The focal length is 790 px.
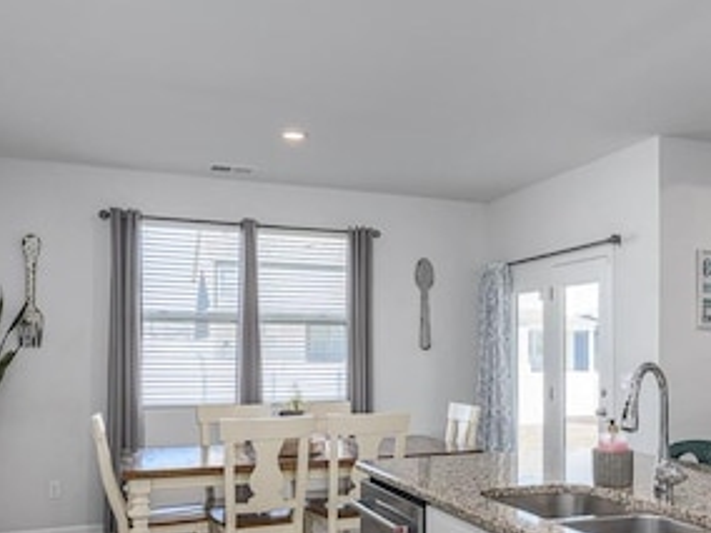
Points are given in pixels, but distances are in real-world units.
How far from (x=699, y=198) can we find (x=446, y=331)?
8.56 ft

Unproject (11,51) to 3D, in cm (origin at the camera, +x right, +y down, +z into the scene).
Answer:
(-150, -93, 390)

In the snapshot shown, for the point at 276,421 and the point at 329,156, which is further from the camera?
the point at 329,156

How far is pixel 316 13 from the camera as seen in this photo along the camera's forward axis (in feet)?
10.8

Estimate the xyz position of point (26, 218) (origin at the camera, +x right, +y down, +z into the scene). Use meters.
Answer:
(-2.24, -0.30, 5.92)

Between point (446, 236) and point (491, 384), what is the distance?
1.35 metres

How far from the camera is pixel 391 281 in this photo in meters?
6.67

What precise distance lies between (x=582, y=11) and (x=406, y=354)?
3.94 m

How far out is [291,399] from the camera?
19.4 ft

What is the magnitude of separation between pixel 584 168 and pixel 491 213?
1443 mm

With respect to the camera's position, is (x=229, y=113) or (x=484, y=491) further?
(x=229, y=113)

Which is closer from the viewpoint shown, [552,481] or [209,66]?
[552,481]

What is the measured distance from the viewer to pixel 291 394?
6.29 meters

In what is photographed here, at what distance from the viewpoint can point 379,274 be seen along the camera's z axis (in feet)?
21.8

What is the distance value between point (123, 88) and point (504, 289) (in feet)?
11.2

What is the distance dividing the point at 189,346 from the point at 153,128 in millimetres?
1806

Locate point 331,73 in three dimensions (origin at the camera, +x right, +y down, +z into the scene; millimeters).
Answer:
(-90, -914, 3970)

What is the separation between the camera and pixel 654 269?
4.70 metres

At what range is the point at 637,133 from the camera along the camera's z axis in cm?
474

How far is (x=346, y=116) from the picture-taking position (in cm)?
464

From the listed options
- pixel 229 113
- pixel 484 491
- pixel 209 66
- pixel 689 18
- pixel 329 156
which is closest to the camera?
pixel 484 491

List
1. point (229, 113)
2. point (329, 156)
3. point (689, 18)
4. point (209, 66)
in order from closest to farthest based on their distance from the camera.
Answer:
point (689, 18)
point (209, 66)
point (229, 113)
point (329, 156)

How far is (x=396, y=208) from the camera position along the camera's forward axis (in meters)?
6.76
